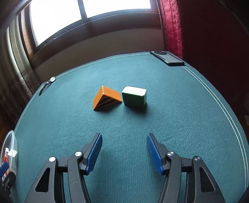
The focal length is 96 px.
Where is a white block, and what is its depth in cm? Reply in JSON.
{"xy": [134, 97], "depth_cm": 15.6}
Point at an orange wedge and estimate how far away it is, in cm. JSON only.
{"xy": [107, 98], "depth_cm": 17.1}
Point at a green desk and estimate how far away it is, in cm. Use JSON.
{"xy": [186, 125], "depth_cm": 13.2}
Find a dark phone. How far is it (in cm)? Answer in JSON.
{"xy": [168, 58], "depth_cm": 29.7}
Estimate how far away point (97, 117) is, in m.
0.17
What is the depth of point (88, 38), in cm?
44.4
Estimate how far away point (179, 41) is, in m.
0.29
